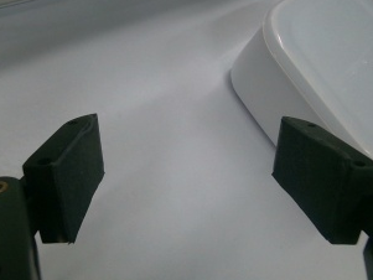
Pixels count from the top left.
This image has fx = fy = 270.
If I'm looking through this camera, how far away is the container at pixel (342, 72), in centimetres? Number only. 17.0
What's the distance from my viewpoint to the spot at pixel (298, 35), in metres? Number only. 0.169
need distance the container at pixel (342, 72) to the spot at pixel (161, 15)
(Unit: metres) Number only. 0.139
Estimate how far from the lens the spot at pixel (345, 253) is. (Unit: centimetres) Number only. 20.0
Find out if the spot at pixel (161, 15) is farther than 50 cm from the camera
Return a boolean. False
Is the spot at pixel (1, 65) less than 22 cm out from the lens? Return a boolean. True
